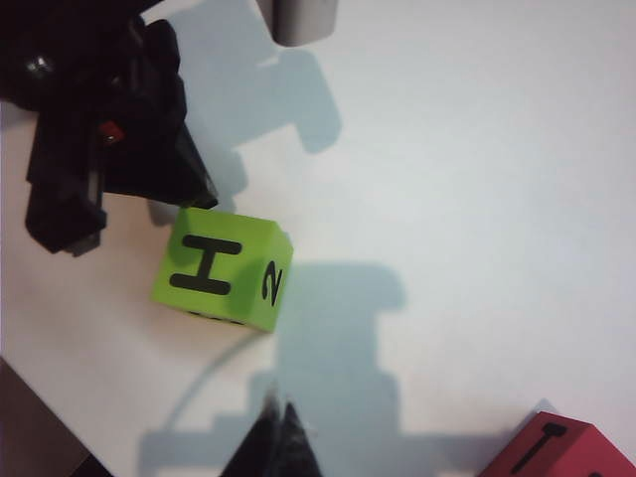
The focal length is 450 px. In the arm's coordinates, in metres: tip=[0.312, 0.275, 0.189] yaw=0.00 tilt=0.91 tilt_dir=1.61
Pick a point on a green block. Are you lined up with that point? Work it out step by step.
Green block: pixel (226, 262)
Going straight down, the gripper lands at: (323, 409)
Error right in the picture ~ -0.045 m
Error up in the picture ~ 0.065 m
Picture right, in the arm's axes = (cos(yaw), sin(yaw)) = (cos(0.00), sin(0.00)) = (1.000, 0.000)
Picture up, in the arm's axes = (-sin(yaw), cos(yaw)) = (0.000, 1.000)
Move = error right * picture right + error up * picture up = -0.045 * (1.000, 0.000) + 0.065 * (0.000, 1.000) = (-0.045, 0.065) m
Goal = tip + move = (0.312, 0.275) + (-0.045, 0.065) = (0.267, 0.340) m
Distance to move = sqrt((-0.045)**2 + 0.065**2) = 0.079 m
Lined up (within 0.02 m)? 0.079 >= 0.02, so no
